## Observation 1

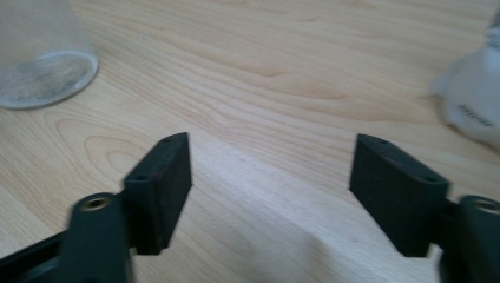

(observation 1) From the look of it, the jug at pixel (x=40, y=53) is 8 inches from the camera.
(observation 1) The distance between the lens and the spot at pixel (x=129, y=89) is 8 inches.
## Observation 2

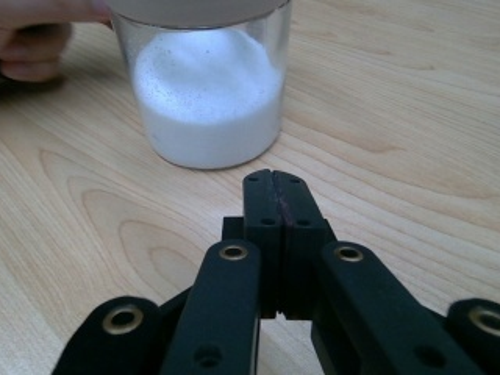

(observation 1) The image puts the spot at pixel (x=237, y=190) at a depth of 5 inches.
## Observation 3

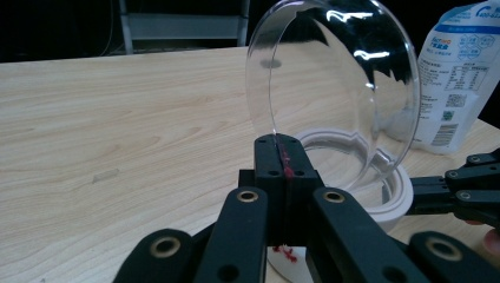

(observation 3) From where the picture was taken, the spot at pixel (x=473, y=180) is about 7 inches away.
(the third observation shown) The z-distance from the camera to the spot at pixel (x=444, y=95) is 12 inches.
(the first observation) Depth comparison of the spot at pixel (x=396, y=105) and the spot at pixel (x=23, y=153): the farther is the spot at pixel (x=396, y=105).
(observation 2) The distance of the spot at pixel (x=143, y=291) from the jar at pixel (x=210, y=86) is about 3 inches.
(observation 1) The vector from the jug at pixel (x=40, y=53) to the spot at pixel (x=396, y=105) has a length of 10 inches.
